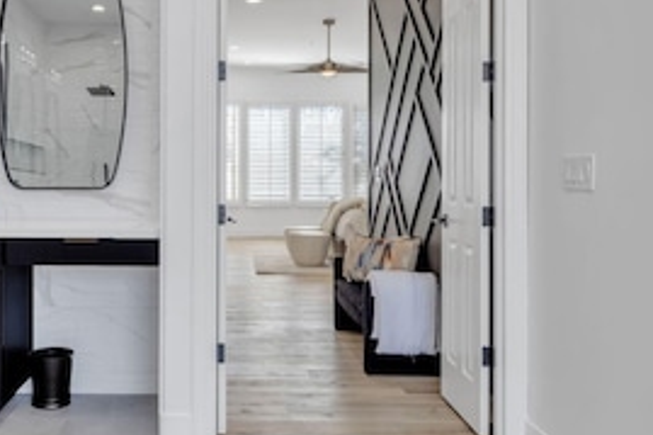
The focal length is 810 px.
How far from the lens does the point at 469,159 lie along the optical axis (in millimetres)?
3920

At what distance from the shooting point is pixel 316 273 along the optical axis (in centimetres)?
980

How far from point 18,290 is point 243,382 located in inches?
55.0

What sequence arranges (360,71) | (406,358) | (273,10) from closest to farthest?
(406,358)
(273,10)
(360,71)

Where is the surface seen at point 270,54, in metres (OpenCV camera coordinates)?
(-0.88, -2.50, 12.38)

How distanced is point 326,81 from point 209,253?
10.2 m

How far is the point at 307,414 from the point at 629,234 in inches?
74.6

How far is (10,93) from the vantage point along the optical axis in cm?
405

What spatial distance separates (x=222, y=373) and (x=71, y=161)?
1410 millimetres

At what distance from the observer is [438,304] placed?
193 inches

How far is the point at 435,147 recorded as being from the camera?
509 centimetres

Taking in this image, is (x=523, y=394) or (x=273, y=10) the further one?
(x=273, y=10)

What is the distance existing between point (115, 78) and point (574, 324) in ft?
8.14

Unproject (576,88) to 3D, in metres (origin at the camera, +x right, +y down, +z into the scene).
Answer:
(0.90, -0.48, 3.12)

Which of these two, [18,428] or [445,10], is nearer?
[18,428]

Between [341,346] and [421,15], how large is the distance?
2.27m

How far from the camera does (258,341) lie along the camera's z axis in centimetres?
577

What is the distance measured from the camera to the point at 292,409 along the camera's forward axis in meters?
4.12

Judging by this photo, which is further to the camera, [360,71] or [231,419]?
[360,71]

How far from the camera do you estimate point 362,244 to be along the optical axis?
224 inches

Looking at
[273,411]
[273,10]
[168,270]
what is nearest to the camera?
[168,270]

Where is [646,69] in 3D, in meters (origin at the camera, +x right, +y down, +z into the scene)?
(0.96, -0.46, 2.63)

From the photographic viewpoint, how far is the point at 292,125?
13.4 meters
